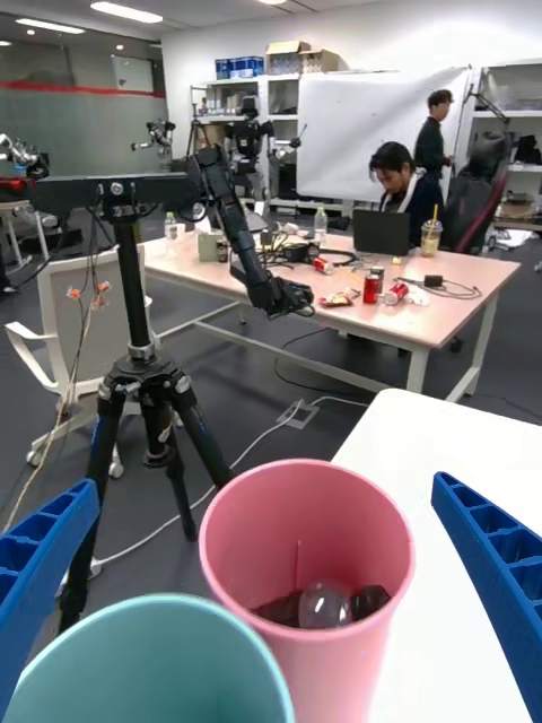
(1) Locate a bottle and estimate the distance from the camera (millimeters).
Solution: (323, 603), 409 mm
